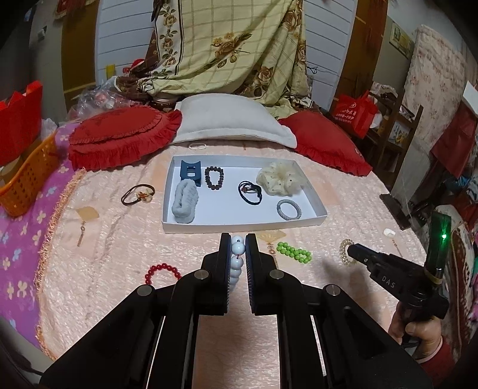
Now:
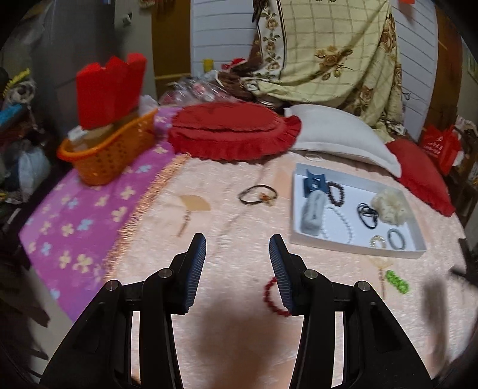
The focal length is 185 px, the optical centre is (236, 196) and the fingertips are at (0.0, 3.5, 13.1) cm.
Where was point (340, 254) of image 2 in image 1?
[216, 235]
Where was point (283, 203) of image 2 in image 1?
[160, 197]
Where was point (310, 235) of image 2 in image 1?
[182, 223]
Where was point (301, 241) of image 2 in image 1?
[174, 230]
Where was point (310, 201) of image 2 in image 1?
[177, 191]
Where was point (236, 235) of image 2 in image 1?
[118, 235]
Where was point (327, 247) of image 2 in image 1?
[202, 231]
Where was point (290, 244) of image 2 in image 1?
[165, 234]
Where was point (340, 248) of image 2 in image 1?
[217, 229]
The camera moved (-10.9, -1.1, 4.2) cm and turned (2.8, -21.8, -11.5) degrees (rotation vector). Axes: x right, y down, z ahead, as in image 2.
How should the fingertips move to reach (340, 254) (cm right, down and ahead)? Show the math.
Same point in image 1: (216, 235)
Lens distortion: too large to triangulate
Estimated depth ≈ 27.4 cm
Right of the camera ≈ 18.1 cm
Down from the camera ≈ 10.2 cm
Offset = (right, down, depth) − fingertips = (18.1, 10.2, 27.4) − (0.0, 3.5, 13.1) = (18.1, 6.7, 14.3) cm
Between the fingers? no
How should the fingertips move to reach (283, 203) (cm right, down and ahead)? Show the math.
Same point in image 1: (160, 197)
Lens distortion: too large to triangulate
Estimated depth ≈ 36.3 cm
Right of the camera ≈ 9.5 cm
Down from the camera ≈ 1.4 cm
Offset = (right, down, depth) − fingertips = (9.5, 1.4, 36.3) − (0.0, 3.5, 13.1) = (9.5, -2.1, 23.2) cm
Between the fingers? no
